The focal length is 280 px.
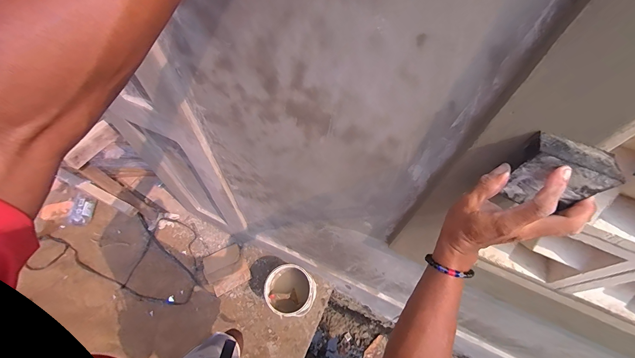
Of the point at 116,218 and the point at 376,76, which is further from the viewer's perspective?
the point at 116,218

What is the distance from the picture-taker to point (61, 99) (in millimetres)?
181

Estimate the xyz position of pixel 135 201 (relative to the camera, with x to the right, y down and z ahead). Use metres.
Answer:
(-0.700, 0.088, 1.069)

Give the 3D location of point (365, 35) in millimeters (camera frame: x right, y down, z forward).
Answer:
(51, -154, 298)

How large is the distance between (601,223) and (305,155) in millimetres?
444

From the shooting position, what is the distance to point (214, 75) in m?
0.45

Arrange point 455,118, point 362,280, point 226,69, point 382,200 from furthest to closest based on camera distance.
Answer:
point 362,280 → point 382,200 → point 226,69 → point 455,118

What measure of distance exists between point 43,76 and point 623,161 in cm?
57.2

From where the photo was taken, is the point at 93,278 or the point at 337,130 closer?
the point at 337,130

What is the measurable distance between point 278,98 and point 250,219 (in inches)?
26.16

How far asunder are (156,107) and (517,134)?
0.64 metres

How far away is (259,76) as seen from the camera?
1.360 feet

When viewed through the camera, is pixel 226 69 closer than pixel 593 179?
No

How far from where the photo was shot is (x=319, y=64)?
13.86 inches

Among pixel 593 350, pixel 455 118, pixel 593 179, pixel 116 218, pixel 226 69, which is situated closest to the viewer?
pixel 593 179

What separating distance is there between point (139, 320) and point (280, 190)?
0.86 metres

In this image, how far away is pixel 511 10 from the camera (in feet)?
0.75

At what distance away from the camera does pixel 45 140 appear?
0.606 ft

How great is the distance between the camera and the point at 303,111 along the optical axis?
436 millimetres

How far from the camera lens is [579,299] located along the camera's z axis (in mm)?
509

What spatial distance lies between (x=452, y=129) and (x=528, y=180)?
98 millimetres

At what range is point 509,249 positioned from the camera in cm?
52.6

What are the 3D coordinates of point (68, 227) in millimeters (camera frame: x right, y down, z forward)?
(-1112, 217, 1240)
